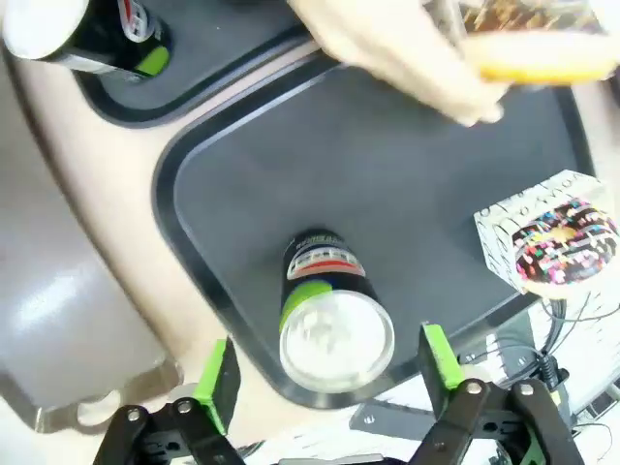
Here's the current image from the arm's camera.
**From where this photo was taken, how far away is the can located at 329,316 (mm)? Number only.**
149

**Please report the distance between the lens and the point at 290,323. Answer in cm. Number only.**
14.8

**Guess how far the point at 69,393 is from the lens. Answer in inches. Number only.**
11.6

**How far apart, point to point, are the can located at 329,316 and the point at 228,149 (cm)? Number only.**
14.7

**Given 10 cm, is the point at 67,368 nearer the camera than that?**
No.

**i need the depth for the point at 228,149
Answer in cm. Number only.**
23.3

